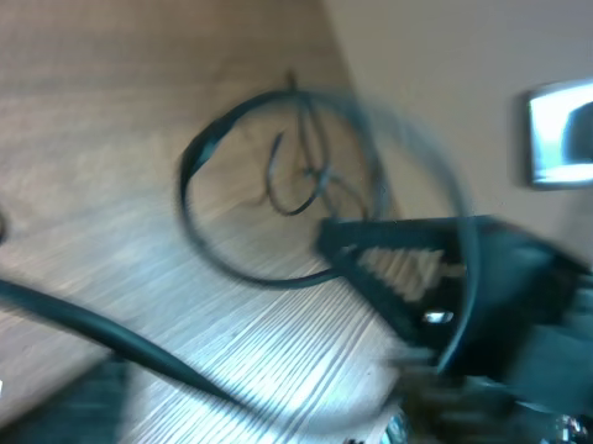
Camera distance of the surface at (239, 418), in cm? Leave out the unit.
39.0
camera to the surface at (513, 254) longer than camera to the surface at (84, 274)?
no
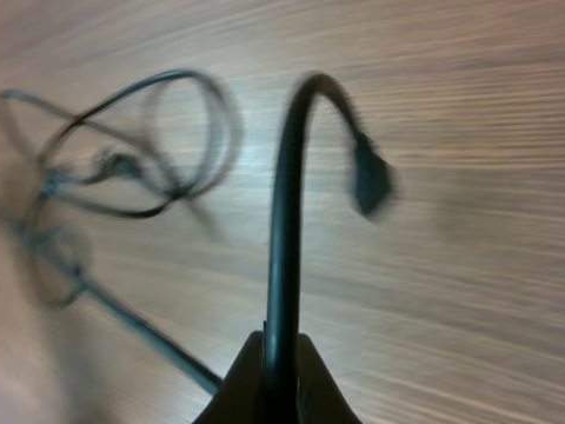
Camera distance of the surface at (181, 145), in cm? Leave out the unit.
30.5
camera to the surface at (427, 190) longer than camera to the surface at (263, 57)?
no
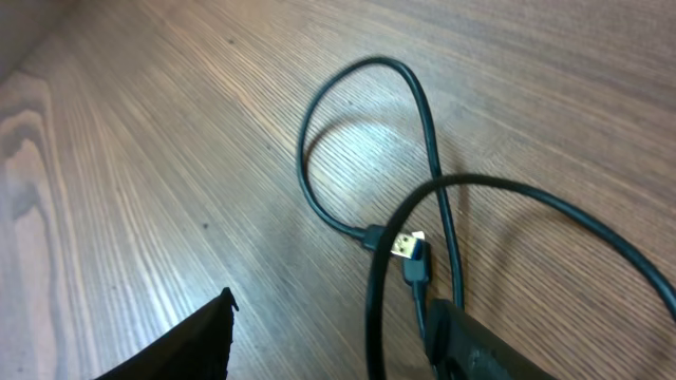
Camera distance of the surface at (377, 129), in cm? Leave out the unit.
23.1
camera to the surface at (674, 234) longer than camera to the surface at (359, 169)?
no
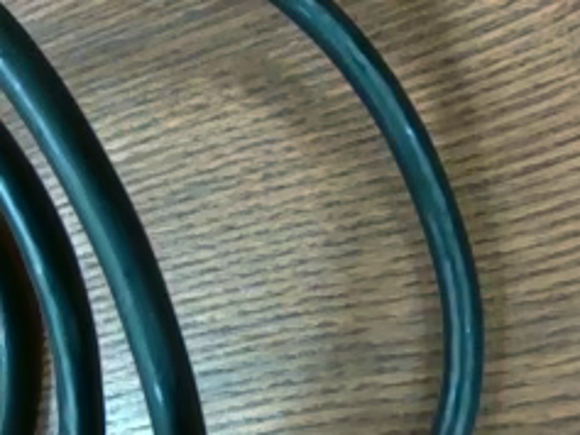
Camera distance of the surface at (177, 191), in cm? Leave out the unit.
13.0
